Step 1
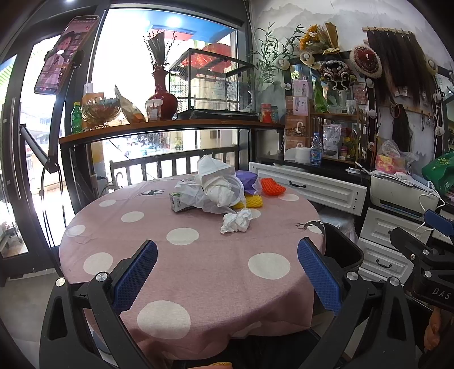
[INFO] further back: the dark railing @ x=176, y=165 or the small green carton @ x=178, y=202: the dark railing
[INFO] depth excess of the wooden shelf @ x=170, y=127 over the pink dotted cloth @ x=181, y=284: 60.6 cm
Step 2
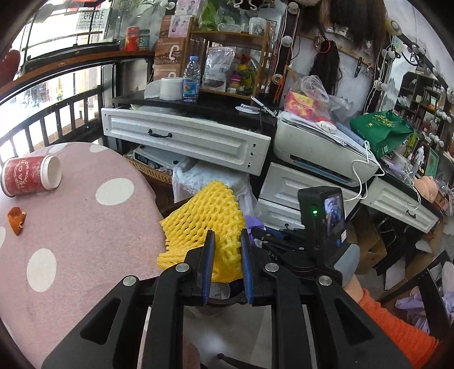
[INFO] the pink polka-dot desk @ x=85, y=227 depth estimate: 18.1 cm
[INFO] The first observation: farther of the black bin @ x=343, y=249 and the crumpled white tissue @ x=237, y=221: the black bin
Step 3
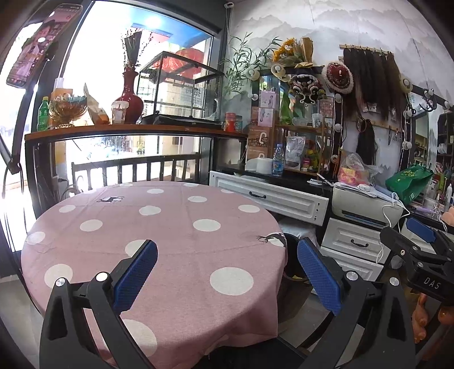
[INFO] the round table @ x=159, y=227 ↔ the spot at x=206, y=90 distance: 161.8 cm
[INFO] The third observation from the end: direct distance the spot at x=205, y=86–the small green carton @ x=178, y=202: 126.6 cm
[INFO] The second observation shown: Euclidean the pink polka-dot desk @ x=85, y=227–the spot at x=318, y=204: 29.7 cm
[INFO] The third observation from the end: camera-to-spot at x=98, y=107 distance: 60.2 cm
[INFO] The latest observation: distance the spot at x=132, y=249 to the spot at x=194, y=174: 161.4 cm
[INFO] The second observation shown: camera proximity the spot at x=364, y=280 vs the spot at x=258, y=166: the spot at x=258, y=166
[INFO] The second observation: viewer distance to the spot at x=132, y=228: 20.2 cm
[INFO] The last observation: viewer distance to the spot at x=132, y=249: 30.2 cm
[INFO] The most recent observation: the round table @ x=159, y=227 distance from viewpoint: 40.3 cm
